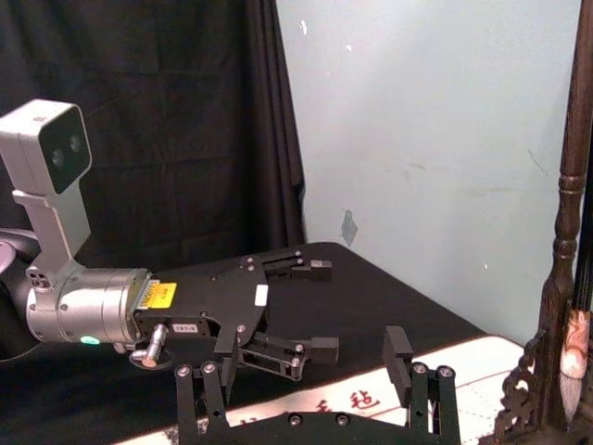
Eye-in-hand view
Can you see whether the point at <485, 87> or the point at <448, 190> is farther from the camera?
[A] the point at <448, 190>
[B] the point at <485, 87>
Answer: [A]
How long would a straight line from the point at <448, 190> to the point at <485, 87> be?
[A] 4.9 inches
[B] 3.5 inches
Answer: [A]
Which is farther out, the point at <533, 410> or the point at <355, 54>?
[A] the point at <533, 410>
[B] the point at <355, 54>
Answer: [B]
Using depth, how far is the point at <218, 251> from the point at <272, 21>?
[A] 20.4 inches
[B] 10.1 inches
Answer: [A]
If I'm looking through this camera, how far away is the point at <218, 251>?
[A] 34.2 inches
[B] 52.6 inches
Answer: [A]
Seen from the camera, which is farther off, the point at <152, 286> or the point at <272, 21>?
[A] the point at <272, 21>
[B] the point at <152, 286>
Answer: [A]
